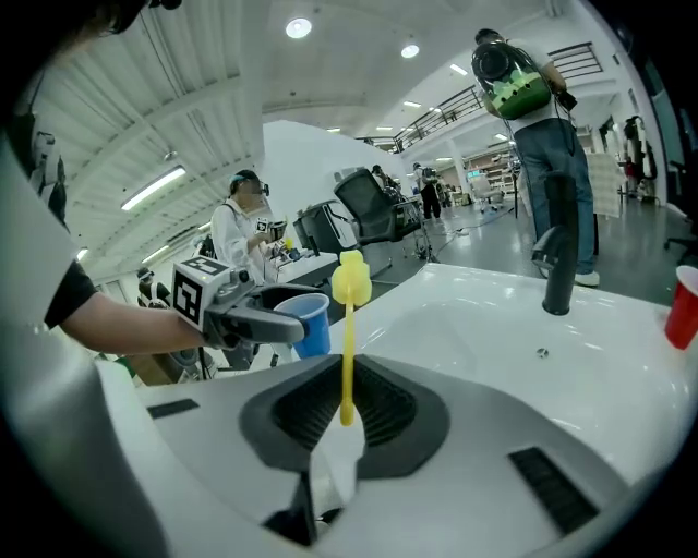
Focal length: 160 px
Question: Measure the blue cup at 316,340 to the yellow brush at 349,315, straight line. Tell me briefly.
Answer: Close to 0.09 meters.

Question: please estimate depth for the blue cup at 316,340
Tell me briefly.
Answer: About 0.19 meters from the camera.

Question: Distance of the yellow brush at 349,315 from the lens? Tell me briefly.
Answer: Looks like 0.13 meters.

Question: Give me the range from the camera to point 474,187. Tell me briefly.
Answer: Estimated at 3.11 meters.

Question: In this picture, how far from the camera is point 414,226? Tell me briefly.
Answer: The camera is 1.40 meters from point 414,226.

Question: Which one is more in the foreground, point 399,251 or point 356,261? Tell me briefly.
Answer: I'd say point 356,261.

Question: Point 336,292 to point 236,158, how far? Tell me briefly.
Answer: Somewhere around 3.83 meters.

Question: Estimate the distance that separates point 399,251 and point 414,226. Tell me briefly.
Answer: Roughly 0.88 meters in a straight line.

